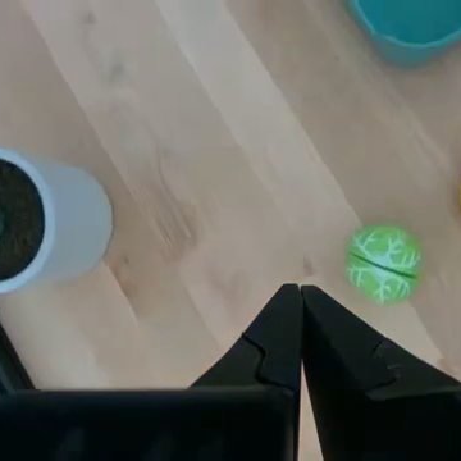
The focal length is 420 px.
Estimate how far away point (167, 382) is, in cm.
32.7
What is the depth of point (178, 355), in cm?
32.5
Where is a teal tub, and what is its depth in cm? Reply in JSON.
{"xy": [411, 27], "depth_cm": 29.1}
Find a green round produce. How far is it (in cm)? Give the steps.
Location: (383, 250)
Opposite edges: (384, 226), (384, 302)
Size in the image = 302 - 226 = 76 px
True size ≈ 4.9 cm
Depth = focal length · true size / size in the image = 420 · 4.9 / 76 = 27.1 cm
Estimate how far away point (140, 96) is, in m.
0.33
